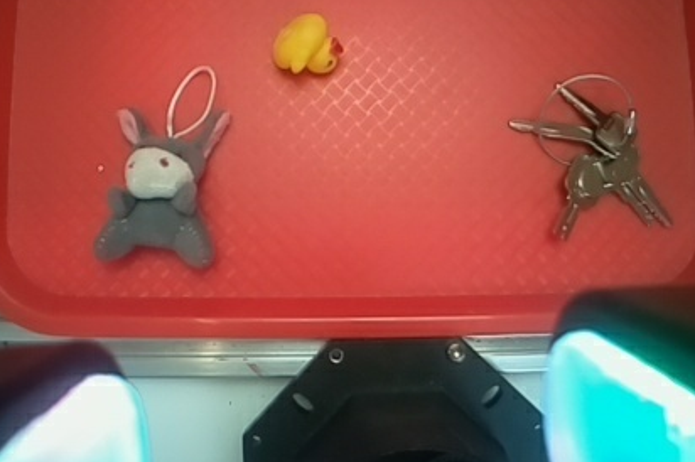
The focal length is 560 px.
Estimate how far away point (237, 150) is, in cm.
28.9
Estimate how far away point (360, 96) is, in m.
0.293
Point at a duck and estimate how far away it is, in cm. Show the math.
Location: (304, 44)
Opposite edges: (274, 44), (339, 44)
Apparent span = 339 − 274 = 65 px
Physical span ≈ 3.3 cm
Depth = focal length × physical span / apparent span = 560 × 3.3 / 65 = 28.4 cm
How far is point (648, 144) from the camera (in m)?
0.291
